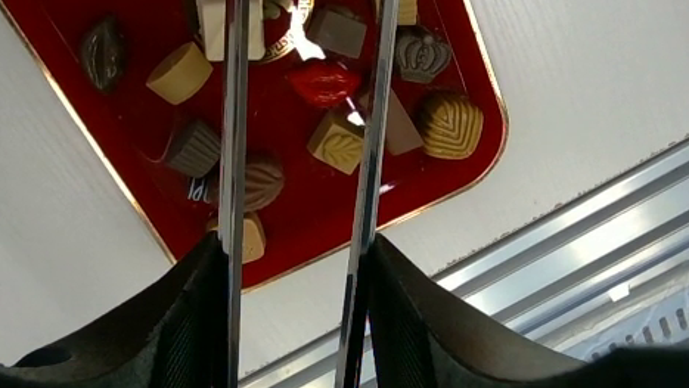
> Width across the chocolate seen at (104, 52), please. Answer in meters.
Probably around 0.020 m.
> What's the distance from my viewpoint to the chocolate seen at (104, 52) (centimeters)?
Roughly 23.6 cm from the viewpoint.
